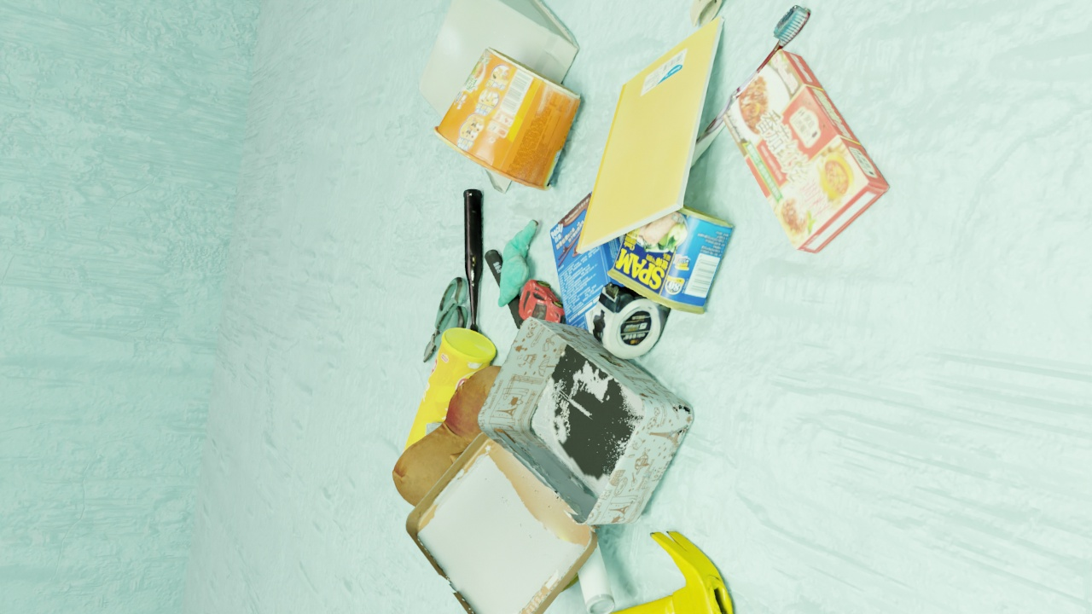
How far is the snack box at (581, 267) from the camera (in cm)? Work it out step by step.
Edge pixels: (569, 210), (588, 330)
Actual span ≈ 12.7 cm
Apparent span = √((588 − 569)² + (330 − 210)²) = 121 px
Focal length ≈ 780 px
Distance from the camera = focal length × actual span / apparent span = 780 × 12.7 / 121 = 81.9 cm
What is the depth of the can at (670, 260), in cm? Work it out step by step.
Edge pixels: (622, 238), (716, 271)
Actual span ≈ 8.9 cm
Apparent span = √((716 − 622)² + (271 − 238)²) = 100 px
Distance from the camera = focal length × actual span / apparent span = 780 × 8.9 / 100 = 69.4 cm
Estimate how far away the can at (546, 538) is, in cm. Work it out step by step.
Edge pixels: (526, 470), (526, 607)
Actual span ≈ 14.2 cm
Apparent span = 607 − 470 = 137 px
Distance from the camera = focal length × actual span / apparent span = 780 × 14.2 / 137 = 80.8 cm
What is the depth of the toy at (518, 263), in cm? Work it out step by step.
Edge pixels: (536, 220), (500, 306)
Actual span ≈ 11.2 cm
Apparent span = √((536 − 500)² + (306 − 220)²) = 93 px
Distance from the camera = focal length × actual span / apparent span = 780 × 11.2 / 93 = 93.9 cm
